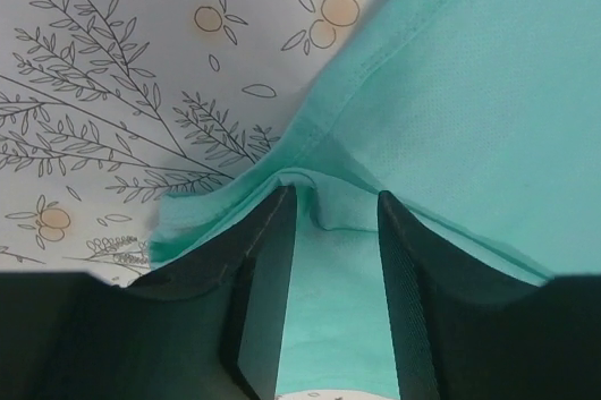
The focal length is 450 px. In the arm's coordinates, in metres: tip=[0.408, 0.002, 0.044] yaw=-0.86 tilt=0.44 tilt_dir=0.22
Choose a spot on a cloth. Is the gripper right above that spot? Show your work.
Cloth: at (523, 94)
Spot straight below the gripper: (322, 170)
Offset right in the picture ≈ 0.079 m
Offset up in the picture ≈ 0.023 m
Picture right, in the arm's axes = (cos(yaw), sin(yaw)) = (cos(-0.86), sin(-0.86)) = (0.652, -0.758)
Picture up, in the arm's axes = (-sin(yaw), cos(yaw)) = (0.758, 0.652)
Move = offset right · picture right + offset up · picture up = 0.079 · (0.652, -0.758) + 0.023 · (0.758, 0.652) = (0.069, -0.045) m
New position = tip + move = (0.408, 0.002) + (0.069, -0.045) = (0.477, -0.043) m
Length of the move = √(0.069² + (-0.045)²) = 0.082 m
Lined up (within 0.02 m)? 0.082 ≥ 0.02, so no
